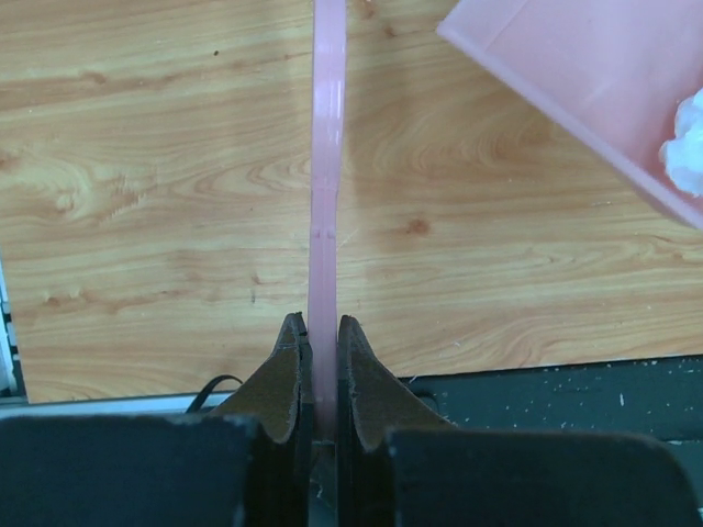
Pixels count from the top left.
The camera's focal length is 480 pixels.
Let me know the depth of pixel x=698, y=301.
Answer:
352 mm
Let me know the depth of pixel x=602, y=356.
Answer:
361 mm
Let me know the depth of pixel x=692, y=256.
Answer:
348 mm
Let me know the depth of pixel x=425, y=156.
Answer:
351 mm
